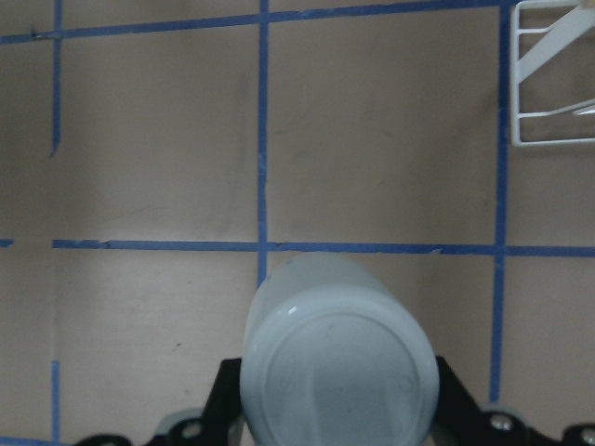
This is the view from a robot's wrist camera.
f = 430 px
* **line length the spot at pixel (x=353, y=315) to the spot at pixel (x=109, y=410) (cm):** 47.1
* **line length the spot at pixel (x=492, y=121) to the spot at pixel (x=518, y=297) (cm):** 17.4
* **line length the spot at pixel (x=223, y=155) to the spot at pixel (x=433, y=325) (cm):** 28.1
* **the spot at pixel (x=492, y=121) vs the spot at pixel (x=353, y=315) farther:** spot at pixel (x=492, y=121)
* **the spot at pixel (x=518, y=297) camera range (cm):** 41.9
* **depth at the spot at pixel (x=223, y=155) (cm):** 46.3
* **sensor-to-spot at pixel (x=433, y=325) distance (cm):** 43.3
* **measured depth of the spot at pixel (x=326, y=242) (cm):** 44.8
